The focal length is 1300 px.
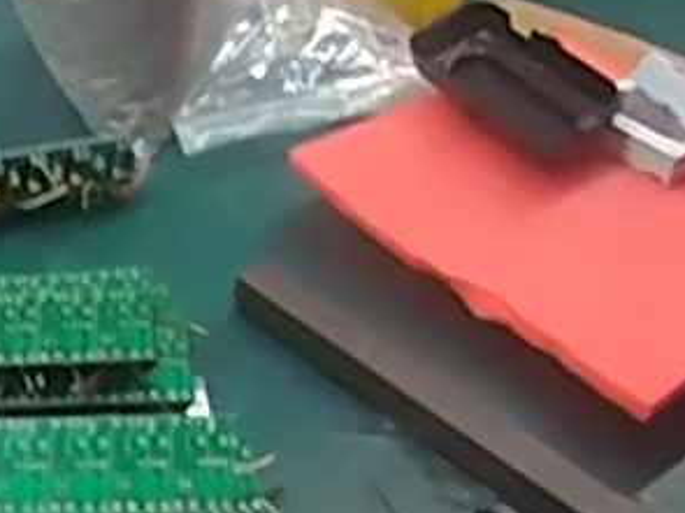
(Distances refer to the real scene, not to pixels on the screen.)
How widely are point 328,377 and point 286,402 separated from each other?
0.022m

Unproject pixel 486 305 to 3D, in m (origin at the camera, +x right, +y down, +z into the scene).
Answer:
(0.059, 0.021, 0.543)

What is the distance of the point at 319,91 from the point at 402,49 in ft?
0.154

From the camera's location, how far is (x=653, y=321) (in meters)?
0.538

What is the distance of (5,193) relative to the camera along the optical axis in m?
0.602

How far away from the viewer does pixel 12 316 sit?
45.9 centimetres

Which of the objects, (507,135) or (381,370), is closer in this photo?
(381,370)

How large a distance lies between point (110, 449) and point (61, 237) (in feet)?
0.665

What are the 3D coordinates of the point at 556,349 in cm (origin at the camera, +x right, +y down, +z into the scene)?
(8.4, 3.7, 52.5)

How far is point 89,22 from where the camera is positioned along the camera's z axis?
62.9cm

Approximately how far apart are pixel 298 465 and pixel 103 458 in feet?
0.313

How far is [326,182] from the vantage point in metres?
0.587

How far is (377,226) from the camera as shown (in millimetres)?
574

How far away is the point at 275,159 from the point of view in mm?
607

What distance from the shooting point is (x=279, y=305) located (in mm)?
551

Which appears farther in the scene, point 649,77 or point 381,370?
point 649,77

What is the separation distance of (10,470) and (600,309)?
24.7cm

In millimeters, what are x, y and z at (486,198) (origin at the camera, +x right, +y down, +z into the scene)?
(63, -25, 588)

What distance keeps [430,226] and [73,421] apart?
19.6 centimetres

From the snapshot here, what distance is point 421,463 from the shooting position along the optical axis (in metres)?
0.509
